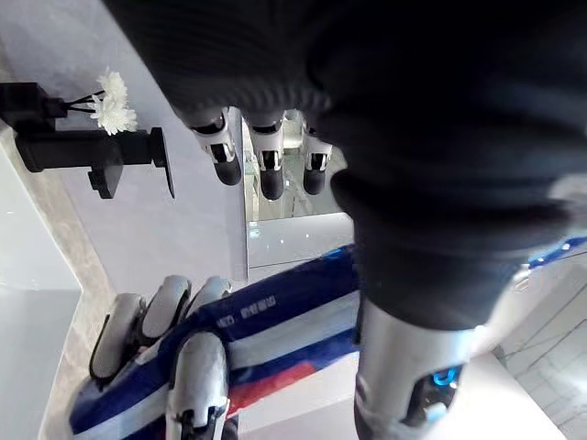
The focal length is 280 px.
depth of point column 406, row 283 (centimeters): 6.5
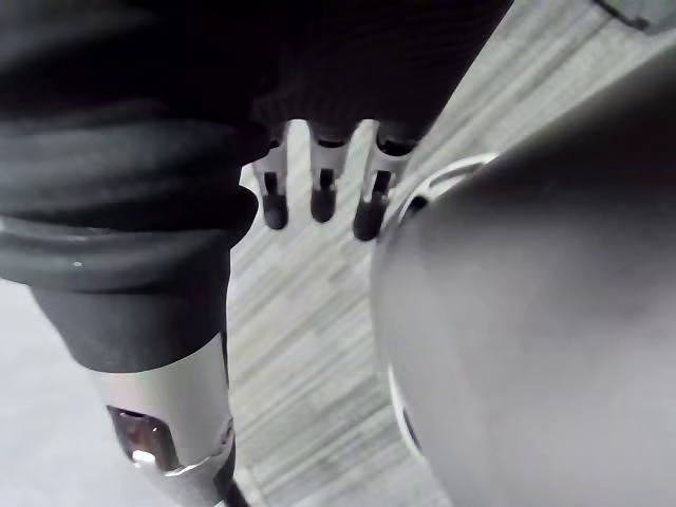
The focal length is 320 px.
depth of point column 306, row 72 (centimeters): 6.8
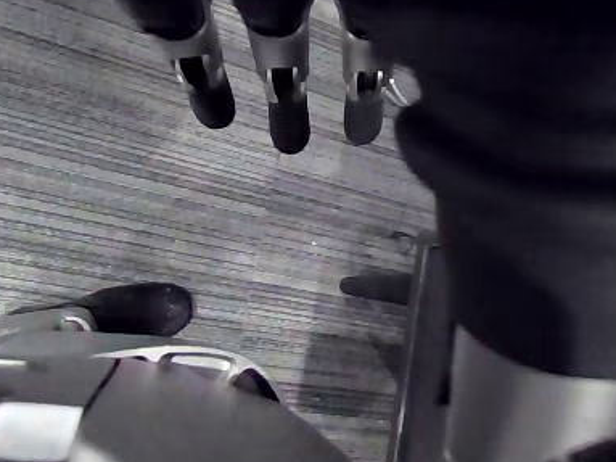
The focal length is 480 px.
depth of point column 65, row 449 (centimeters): 10.5
